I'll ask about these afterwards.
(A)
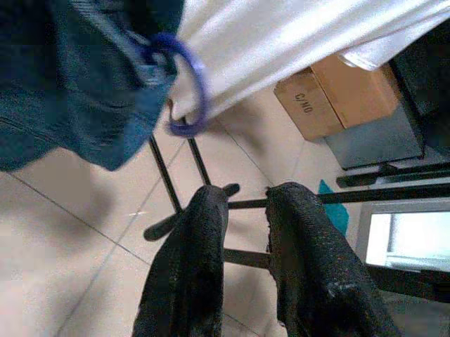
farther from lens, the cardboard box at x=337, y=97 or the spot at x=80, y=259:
the cardboard box at x=337, y=97
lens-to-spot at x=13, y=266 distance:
56.5 cm
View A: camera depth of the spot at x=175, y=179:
82.8 cm
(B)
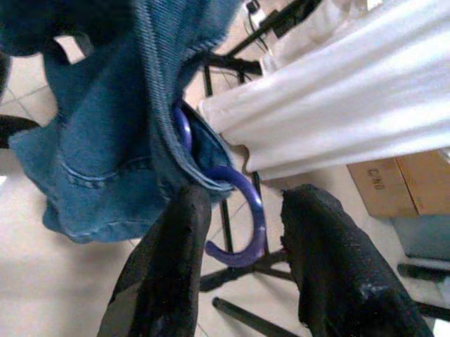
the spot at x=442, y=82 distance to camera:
42.4 cm
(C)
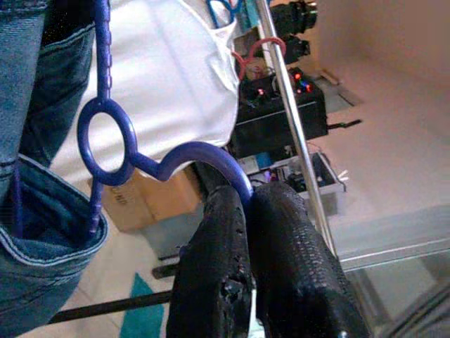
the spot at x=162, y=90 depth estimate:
50.9 cm
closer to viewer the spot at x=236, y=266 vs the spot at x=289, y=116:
the spot at x=236, y=266
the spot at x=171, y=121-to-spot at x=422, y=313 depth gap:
51.7 cm
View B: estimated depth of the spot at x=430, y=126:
47.1 cm
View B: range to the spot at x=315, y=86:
52.3 cm
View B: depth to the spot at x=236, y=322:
77.6 cm
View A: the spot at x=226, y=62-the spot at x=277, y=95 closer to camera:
the spot at x=226, y=62
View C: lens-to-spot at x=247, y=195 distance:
8.6 cm
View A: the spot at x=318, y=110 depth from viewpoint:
123.0 cm
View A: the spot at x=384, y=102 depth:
107.4 cm
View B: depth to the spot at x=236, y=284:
80.3 cm
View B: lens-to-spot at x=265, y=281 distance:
87.5 cm
